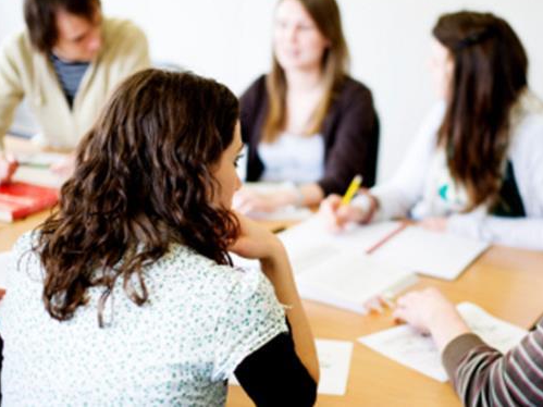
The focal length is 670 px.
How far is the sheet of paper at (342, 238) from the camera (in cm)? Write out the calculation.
Endpoints: (278, 234), (384, 237)
Real span ≈ 28.0 cm
Span in the image = √((384 − 278)² + (237 − 234)²) = 106 px
Depth = focal length × real span / span in the image = 670 × 28.0 / 106 = 177.0 cm
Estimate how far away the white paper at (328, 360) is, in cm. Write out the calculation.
Endpoints: (231, 375), (347, 386)
Real span ≈ 20.5 cm
Span in the image = √((347 − 231)² + (386 − 375)²) = 117 px
Depth = focal length × real span / span in the image = 670 × 20.5 / 117 = 117.4 cm
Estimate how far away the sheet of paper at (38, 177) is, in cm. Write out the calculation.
Endpoints: (15, 171), (64, 180)
Real span ≈ 14.6 cm
Span in the image = √((64 − 15)² + (180 − 171)²) = 50 px
Depth = focal length × real span / span in the image = 670 × 14.6 / 50 = 195.6 cm
